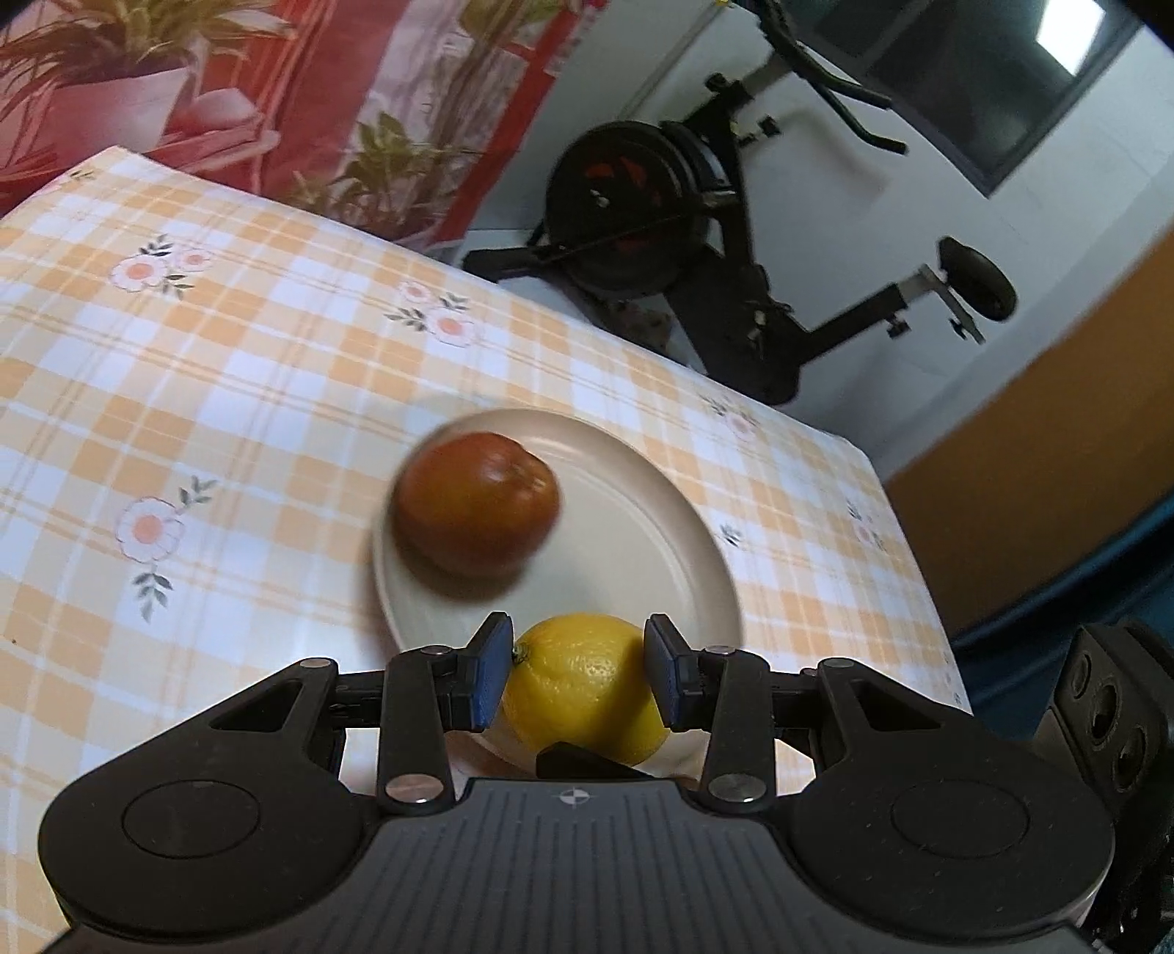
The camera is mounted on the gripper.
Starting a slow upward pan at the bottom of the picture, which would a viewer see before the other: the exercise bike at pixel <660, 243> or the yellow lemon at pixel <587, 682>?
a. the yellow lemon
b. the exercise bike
a. the yellow lemon
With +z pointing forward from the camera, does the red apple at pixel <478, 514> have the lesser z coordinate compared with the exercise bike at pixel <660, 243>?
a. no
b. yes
b. yes
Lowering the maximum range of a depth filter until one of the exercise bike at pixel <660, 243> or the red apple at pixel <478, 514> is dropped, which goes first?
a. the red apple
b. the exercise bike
b. the exercise bike
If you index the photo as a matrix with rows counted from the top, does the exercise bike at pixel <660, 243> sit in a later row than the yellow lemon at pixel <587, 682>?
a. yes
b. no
b. no
